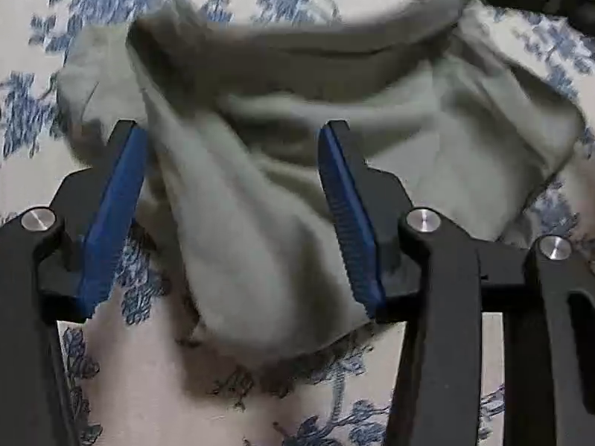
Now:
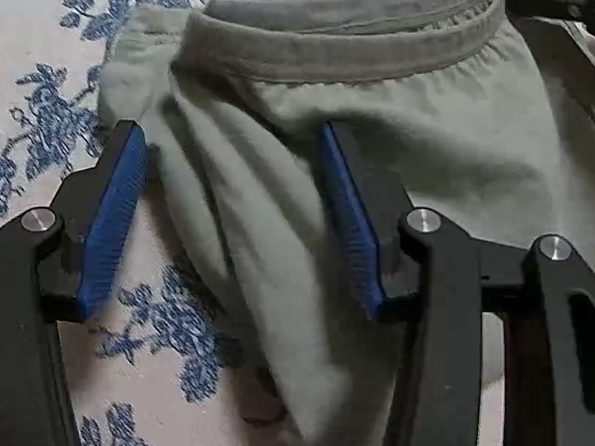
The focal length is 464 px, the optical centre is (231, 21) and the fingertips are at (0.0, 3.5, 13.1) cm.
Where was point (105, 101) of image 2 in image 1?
[62, 96]
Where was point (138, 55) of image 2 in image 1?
[85, 61]
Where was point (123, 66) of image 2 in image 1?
[74, 68]
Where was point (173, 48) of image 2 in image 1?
[111, 52]
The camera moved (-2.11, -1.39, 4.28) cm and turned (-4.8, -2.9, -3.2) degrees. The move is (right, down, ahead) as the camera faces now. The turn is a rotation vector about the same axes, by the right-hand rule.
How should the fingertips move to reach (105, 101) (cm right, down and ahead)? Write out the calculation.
Same point in image 1: (62, 96)
Lens distortion: small
Without the rotation = (62, 96) rotated by (4.8, 2.9, 3.2) degrees = (87, 47)
Parallax in y = 47 - 101 = -54 px
Pixels from centre = 47 - 21 = 26 px
Depth = (focal length · move down - pixels from centre · move ahead) / parallax = (464 · (-1.39) - 26 · 4.28) / (-54) = (-644.96 - 111.28) / (-54) = -756.24 / (-54) = 14.0 cm
Right of the camera = (x - centre x) · depth / focal length = (105 - 231) · 14.0 / 464 = -3.8 cm
Down from the camera = (y - centre y) · depth / focal length = (101 - 21) · 14.0 / 464 = 2.4 cm
From the fingertips = (right, down, depth) - fingertips = (-3.8, 2.4, 14.0) - (0.0, 3.5, 13.1) = (-3.8, -1.1, 0.9) cm
Would closing now pinch that exact spot? maybe
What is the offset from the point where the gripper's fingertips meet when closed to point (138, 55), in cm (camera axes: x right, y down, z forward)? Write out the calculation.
Same point in image 1: (85, 61)
Lens distortion: small
Without the rotation = (85, 61) rotated by (4.8, 2.9, 3.2) degrees = (110, 14)
Parallax in y = 14 - 55 = -41 px
Pixels from centre = 14 - 21 = -7 px
Depth = (focal length · move down - pixels from centre · move ahead) / parallax = (464 · (-1.39) - (-7) · 4.28) / (-41) = (-644.96 - (-29.96)) / (-41) = -615 / (-41) = 15.0 cm
Right of the camera = (x - centre x) · depth / focal length = (138 - 231) · 15.0 / 464 = -3.0 cm
Down from the camera = (y - centre y) · depth / focal length = (55 - 21) · 15.0 / 464 = 1.1 cm
From the fingertips = (right, down, depth) - fingertips = (-3.0, 1.1, 15.0) - (0.0, 3.5, 13.1) = (-3.0, -2.4, 1.9) cm
Would closing now pinch that exact spot? no
